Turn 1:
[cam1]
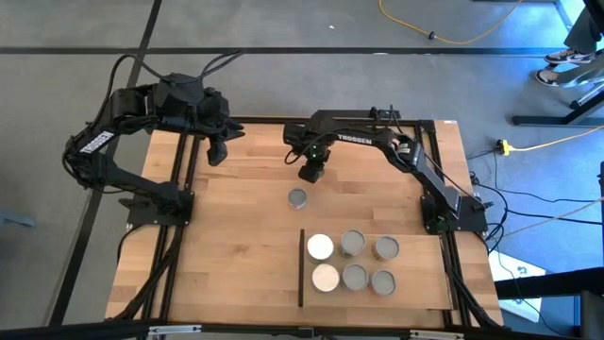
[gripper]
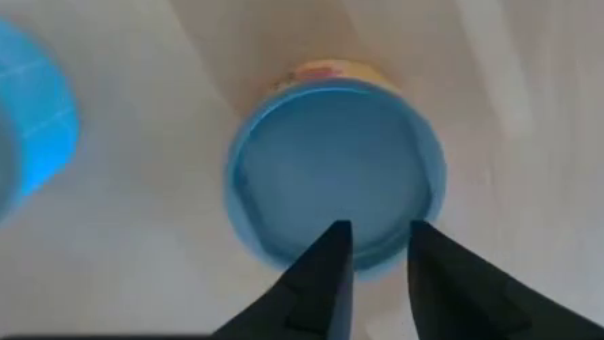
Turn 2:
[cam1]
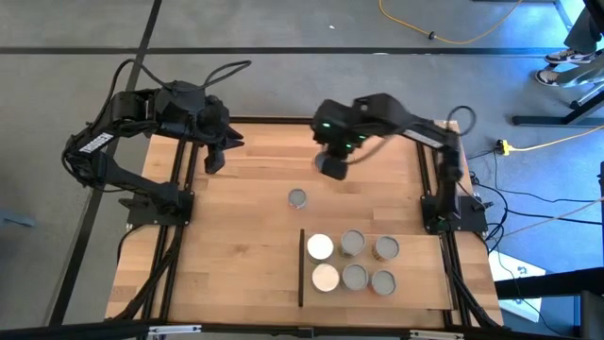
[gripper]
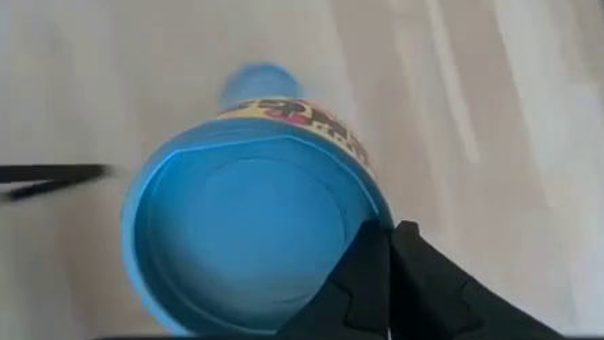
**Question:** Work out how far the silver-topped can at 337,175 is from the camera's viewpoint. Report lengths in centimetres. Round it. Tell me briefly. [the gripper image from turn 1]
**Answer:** It's roughly 14 centimeters from the lens.

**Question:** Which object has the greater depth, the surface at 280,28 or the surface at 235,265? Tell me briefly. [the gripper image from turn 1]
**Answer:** Looks like the surface at 235,265.

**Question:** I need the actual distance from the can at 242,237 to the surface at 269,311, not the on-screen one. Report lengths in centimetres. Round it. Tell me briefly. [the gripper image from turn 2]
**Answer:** roughly 2 centimeters

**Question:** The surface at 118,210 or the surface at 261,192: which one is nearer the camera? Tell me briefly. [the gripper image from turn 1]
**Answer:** The surface at 261,192 is closer to the camera.

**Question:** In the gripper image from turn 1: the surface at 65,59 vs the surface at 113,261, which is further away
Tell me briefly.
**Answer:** The surface at 113,261 is more distant.

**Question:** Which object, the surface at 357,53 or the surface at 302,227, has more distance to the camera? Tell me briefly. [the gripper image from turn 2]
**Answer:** The surface at 357,53 is further.

